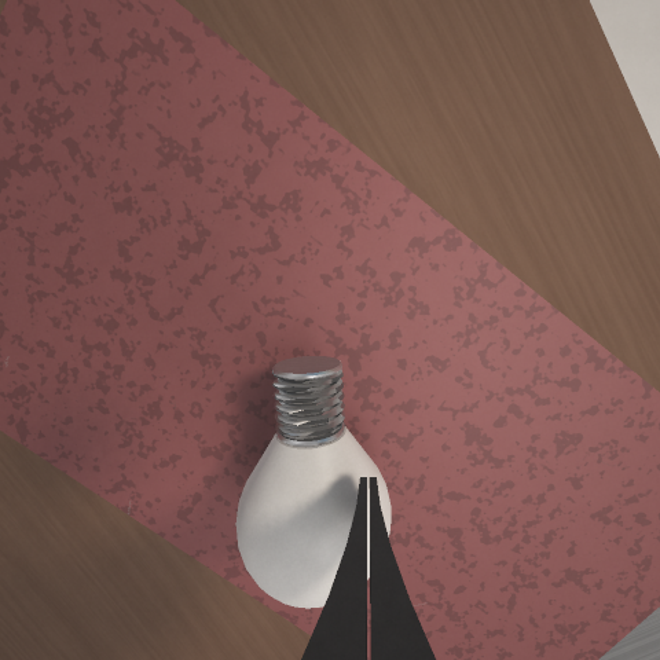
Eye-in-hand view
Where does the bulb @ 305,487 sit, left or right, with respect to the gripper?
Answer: left
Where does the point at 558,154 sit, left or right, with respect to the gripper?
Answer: right
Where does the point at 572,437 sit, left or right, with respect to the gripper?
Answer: right
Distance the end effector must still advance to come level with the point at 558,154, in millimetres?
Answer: 48 millimetres
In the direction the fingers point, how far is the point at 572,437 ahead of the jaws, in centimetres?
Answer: 4.9 centimetres
